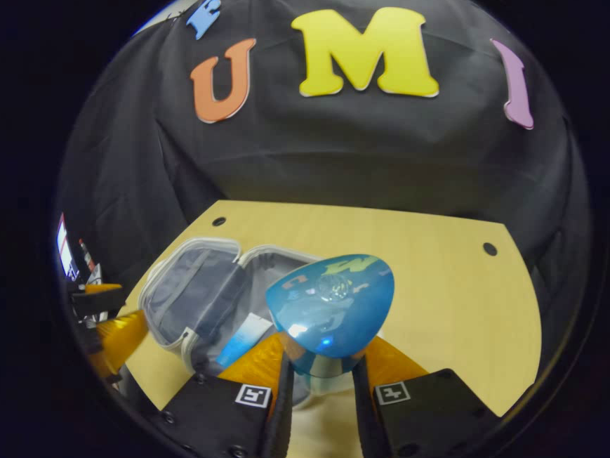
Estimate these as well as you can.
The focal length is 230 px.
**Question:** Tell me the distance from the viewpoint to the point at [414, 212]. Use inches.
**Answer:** Depth: 25 in.

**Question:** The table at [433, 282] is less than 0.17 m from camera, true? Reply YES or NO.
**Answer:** NO

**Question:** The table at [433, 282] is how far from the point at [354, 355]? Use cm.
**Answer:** My estimate is 44 cm.

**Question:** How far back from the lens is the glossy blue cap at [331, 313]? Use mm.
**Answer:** Roughly 69 mm from the viewpoint.

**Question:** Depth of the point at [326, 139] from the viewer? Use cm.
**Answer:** Approximately 60 cm.

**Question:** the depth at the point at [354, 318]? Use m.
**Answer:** 0.07 m or so.

